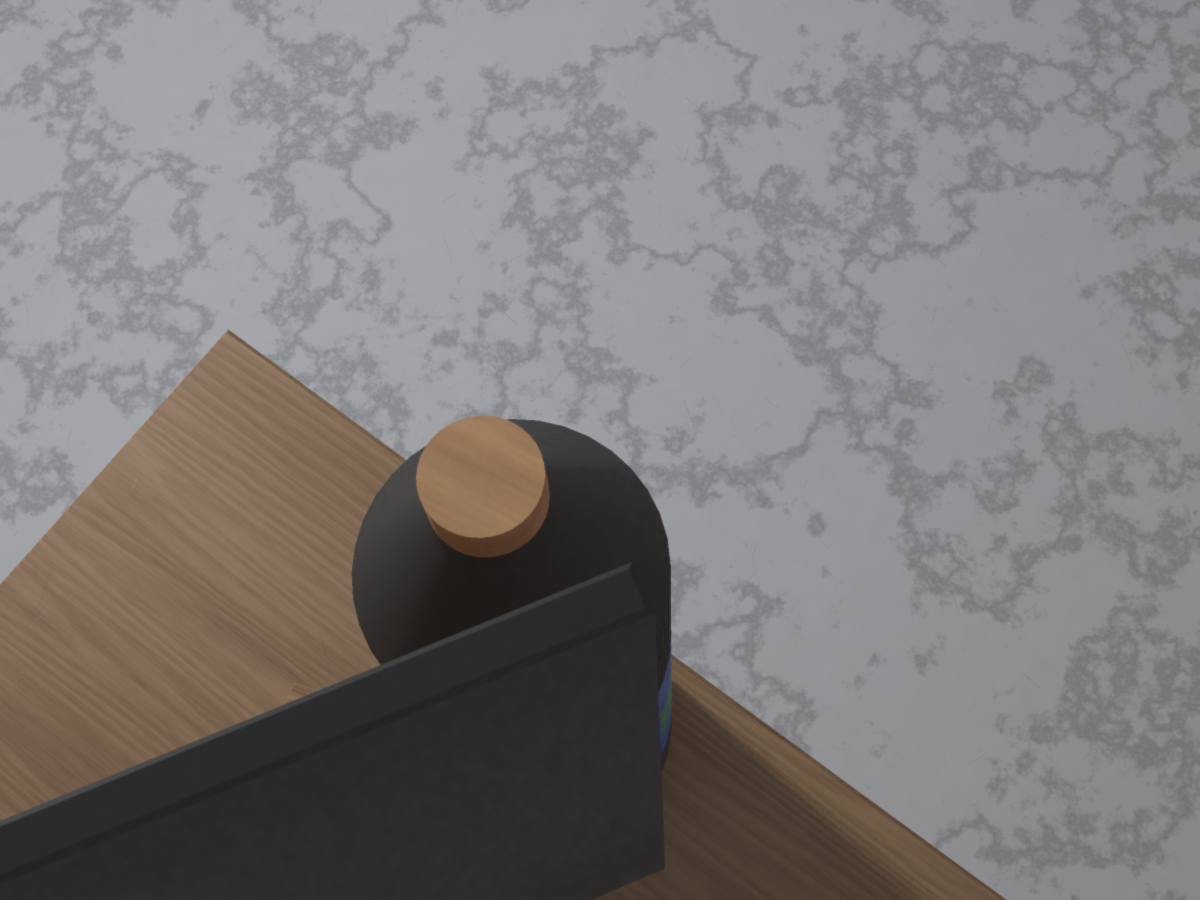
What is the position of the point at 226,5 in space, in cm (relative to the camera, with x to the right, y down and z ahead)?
(-40.5, -48.2, 185.9)

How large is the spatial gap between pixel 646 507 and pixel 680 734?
24.0cm

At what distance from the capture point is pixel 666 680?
55.2 cm

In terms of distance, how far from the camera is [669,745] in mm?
683

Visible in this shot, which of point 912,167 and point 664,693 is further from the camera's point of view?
point 912,167

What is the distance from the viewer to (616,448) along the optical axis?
5.471 ft

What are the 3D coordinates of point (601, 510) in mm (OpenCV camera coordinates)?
(0, 16, 442)

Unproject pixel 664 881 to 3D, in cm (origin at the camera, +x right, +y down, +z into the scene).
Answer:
(2.5, 16.8, 66.8)

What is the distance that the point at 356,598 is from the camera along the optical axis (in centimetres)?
46.8

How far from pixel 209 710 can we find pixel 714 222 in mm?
1135

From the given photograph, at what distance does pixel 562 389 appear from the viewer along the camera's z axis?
5.547ft

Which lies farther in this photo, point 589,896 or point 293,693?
point 293,693

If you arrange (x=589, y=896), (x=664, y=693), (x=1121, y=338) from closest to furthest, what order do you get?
(x=589, y=896)
(x=664, y=693)
(x=1121, y=338)

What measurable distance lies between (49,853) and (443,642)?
5.8 centimetres

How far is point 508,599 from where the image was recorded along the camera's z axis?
423 mm

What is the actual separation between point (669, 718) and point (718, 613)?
983mm

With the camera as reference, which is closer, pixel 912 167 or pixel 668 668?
pixel 668 668

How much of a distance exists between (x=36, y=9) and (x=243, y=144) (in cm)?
29.5

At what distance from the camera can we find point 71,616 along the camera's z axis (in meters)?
0.714

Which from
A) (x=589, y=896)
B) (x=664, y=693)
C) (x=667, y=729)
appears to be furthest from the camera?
(x=667, y=729)

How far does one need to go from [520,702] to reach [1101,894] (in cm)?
138.3

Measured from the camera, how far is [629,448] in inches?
65.63

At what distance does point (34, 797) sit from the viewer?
2.260ft
